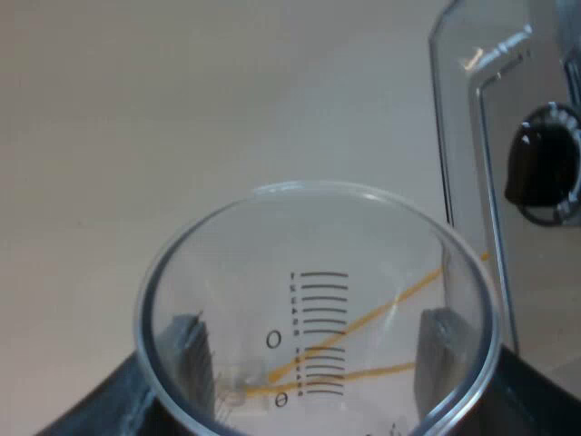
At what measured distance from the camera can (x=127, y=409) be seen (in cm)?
8.0

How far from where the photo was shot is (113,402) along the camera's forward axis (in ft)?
0.269

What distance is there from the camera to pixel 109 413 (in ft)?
0.259

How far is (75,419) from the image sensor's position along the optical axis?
78 mm

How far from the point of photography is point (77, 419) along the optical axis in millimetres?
78

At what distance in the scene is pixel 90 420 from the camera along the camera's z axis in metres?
0.077

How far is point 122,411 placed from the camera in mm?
79

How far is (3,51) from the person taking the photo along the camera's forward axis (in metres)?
0.544

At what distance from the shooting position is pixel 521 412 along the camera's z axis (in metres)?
0.076
